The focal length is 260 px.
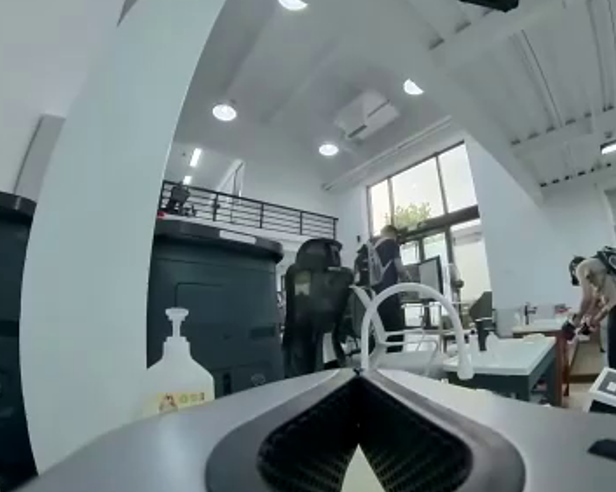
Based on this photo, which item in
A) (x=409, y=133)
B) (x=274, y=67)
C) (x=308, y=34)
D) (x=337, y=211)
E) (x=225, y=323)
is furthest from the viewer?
(x=337, y=211)

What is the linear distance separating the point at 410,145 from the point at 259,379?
6.45 m

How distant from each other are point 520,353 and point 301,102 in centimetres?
655.3

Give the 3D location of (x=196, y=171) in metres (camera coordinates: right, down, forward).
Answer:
(-2.860, -1.839, 6.504)

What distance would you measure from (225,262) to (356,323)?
99.5 cm

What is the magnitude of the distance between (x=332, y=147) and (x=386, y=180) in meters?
1.81

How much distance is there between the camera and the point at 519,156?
8.367 feet

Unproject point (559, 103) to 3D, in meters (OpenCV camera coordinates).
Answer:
(2.533, -1.513, 1.742)

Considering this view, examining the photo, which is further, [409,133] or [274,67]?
[409,133]

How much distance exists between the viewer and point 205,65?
16.560ft

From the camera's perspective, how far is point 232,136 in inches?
257.20

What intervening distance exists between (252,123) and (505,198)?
252.59 inches

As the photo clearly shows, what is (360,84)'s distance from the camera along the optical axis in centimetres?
526.0

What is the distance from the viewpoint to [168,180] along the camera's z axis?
614.5 centimetres

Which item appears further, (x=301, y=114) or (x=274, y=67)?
(x=301, y=114)

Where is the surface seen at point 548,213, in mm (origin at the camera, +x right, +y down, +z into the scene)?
(4249, -571, 3465)

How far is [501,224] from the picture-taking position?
4.23m

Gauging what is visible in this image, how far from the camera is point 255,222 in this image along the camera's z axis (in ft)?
23.09

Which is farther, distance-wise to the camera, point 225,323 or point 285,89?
point 285,89

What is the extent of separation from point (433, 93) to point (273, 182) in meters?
5.91

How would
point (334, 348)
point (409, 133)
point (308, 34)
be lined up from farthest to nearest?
point (409, 133)
point (308, 34)
point (334, 348)

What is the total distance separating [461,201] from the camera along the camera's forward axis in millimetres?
5215

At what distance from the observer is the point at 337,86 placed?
5.40 m
